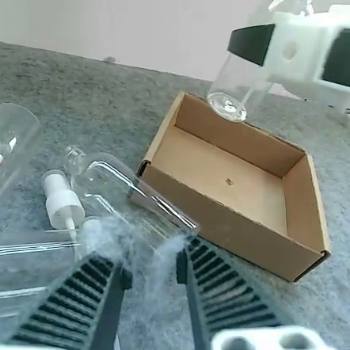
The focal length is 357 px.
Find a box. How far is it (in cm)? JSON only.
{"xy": [296, 178], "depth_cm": 37.6}
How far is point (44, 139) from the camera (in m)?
0.30
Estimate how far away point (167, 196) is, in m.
0.28
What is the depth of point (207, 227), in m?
0.28
